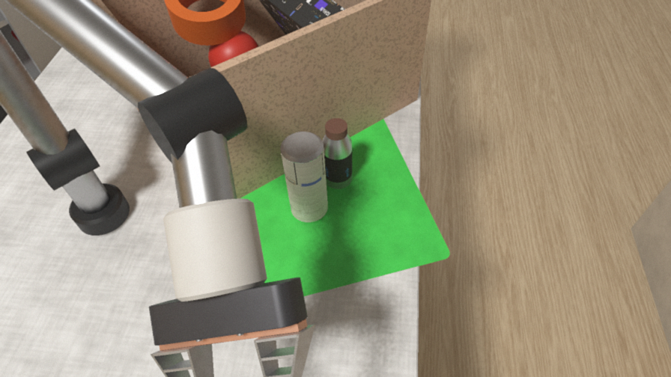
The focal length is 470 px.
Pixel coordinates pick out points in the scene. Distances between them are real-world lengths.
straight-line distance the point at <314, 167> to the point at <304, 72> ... 13.2cm.
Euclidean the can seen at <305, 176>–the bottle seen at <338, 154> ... 8.0cm.
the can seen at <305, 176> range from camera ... 58.3cm.
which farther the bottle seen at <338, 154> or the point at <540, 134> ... The point at <540, 134>.
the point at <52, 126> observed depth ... 55.1cm.
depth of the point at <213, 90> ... 34.3cm.
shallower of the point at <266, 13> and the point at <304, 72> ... The point at <304, 72>.
